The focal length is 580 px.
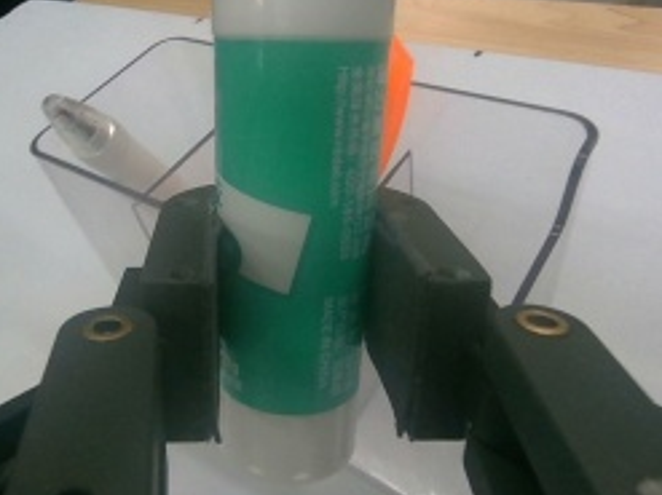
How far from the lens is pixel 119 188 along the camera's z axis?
0.132 meters

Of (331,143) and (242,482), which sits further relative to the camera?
(242,482)

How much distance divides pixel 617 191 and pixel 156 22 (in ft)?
1.057

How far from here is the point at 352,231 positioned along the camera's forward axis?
7.9 cm

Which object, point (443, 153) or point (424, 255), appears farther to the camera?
point (443, 153)

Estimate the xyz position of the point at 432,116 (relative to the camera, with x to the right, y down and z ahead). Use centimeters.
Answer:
(2.5, -3.3, 15.0)

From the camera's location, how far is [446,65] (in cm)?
32.5

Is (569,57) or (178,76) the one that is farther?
(569,57)

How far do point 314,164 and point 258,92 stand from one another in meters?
0.011

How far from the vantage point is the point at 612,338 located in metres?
0.208

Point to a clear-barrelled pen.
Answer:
[108, 145]

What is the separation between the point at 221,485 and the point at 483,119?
0.135m

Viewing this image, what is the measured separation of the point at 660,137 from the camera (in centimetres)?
27.0

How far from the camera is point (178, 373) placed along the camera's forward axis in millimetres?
67

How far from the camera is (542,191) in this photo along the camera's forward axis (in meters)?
0.146

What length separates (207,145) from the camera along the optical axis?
152 mm

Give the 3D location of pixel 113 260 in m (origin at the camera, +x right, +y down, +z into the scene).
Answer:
(-0.069, 0.004, 0.177)

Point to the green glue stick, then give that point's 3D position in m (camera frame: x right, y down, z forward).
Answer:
[301,188], at (-0.004, -0.007, 0.074)

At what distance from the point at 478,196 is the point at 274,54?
4.19 inches
